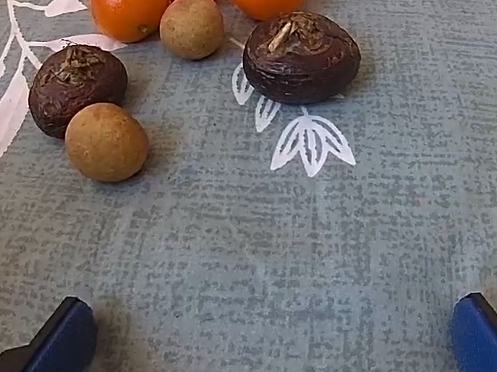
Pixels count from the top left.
Question: Which is the smaller object in reality, the dark fruit near (299, 58) or the tan fruit near (106, 143)?
Answer: tan fruit

Question: Should the tan fruit near (106, 143) be moved right or left so that it lands in the horizontal middle of the photo?
Answer: right

Question: Would a person carrying the tan fruit near (106, 143) over to the dark fruit near (299, 58) have to move it toward the right or the left side of the photo?
Answer: right

Question: Answer up or down. In the frame, which way is the tan fruit near (106, 143) from the dark fruit near (299, 58)?
Answer: down

